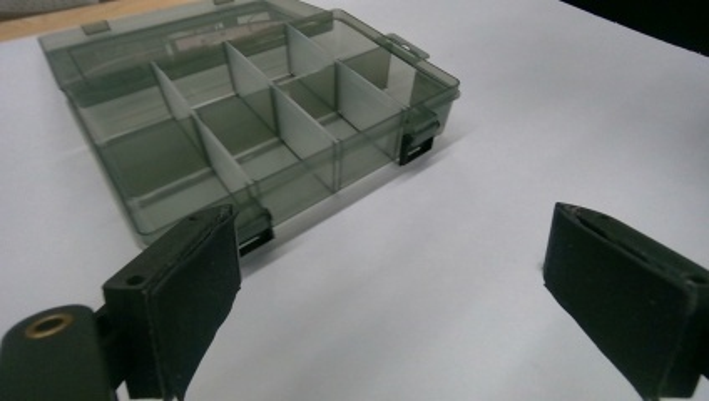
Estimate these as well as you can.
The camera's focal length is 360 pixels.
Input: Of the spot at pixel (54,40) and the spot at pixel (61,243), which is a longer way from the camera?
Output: spot at pixel (54,40)
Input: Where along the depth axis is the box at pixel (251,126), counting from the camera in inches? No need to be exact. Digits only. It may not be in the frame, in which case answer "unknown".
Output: 9
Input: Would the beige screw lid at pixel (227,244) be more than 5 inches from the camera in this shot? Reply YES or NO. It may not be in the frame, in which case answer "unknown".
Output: unknown
